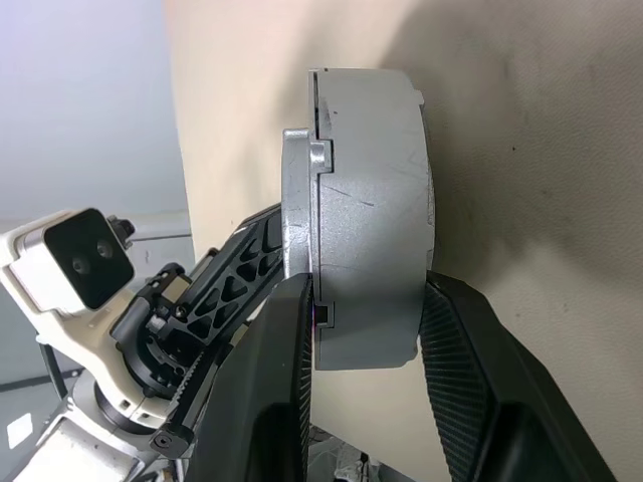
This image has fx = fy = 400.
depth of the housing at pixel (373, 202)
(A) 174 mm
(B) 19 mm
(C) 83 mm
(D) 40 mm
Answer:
(C)
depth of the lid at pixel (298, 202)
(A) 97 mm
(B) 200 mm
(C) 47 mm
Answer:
(A)
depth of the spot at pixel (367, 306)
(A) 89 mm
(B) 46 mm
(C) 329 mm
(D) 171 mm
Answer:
(A)
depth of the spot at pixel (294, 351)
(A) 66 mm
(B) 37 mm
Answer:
(A)
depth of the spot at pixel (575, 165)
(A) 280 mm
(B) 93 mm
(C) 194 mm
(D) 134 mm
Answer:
(B)
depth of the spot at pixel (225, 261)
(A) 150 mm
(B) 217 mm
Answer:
(A)
